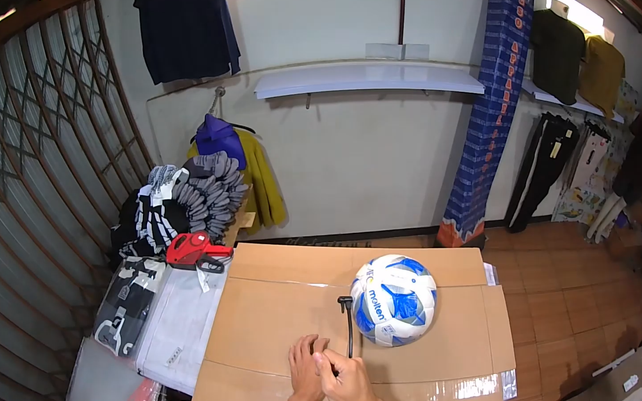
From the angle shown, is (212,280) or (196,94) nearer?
(212,280)

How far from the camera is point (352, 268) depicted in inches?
28.50

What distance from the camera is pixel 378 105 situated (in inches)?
61.61

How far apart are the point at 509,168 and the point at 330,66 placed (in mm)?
1392

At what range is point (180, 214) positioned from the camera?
2.877ft

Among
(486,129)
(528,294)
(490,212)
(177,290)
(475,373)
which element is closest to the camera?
(475,373)

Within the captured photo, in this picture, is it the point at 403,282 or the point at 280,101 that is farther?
the point at 280,101

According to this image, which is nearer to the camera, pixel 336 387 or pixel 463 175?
pixel 336 387

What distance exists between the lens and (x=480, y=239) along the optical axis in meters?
1.793

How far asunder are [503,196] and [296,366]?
6.242 feet

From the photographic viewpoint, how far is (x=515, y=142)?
59.96 inches

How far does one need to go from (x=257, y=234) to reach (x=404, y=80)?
140.0cm

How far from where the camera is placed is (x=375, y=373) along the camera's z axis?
521mm

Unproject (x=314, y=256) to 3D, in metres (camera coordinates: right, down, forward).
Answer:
(-0.018, 0.160, 0.763)

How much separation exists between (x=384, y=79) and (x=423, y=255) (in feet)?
3.576

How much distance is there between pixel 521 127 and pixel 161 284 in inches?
87.01

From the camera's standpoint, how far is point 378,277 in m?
0.540

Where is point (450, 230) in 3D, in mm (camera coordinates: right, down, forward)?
(819, 184, 1587)

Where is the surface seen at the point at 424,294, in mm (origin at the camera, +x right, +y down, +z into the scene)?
(217, 194, 516)

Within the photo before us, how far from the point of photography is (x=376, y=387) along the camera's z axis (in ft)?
1.624

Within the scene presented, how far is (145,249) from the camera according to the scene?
3.091ft

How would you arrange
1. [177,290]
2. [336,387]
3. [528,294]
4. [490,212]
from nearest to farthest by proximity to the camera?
[336,387], [177,290], [528,294], [490,212]

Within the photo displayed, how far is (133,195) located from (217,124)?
537 mm
